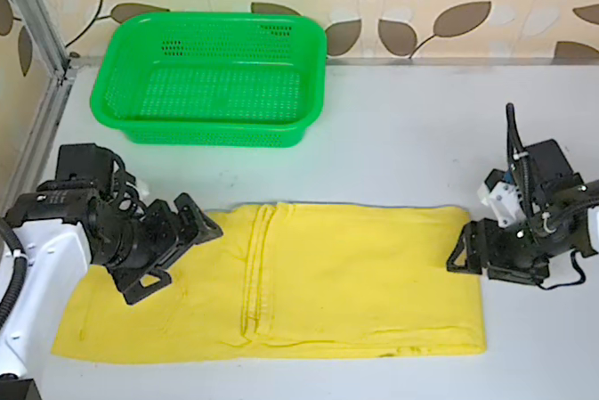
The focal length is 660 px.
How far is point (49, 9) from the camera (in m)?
1.181
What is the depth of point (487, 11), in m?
1.185
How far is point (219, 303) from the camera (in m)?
0.924
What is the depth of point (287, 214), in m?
0.985
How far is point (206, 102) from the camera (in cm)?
116.7
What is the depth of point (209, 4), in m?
1.165
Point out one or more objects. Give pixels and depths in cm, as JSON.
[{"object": "green plastic basket", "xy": [168, 77], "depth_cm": 120.5}]
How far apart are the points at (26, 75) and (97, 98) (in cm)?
21.2
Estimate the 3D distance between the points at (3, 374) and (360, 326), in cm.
53.4
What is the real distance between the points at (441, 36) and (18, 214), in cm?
84.1
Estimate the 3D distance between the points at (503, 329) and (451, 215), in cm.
18.2
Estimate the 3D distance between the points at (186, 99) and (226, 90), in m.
0.073
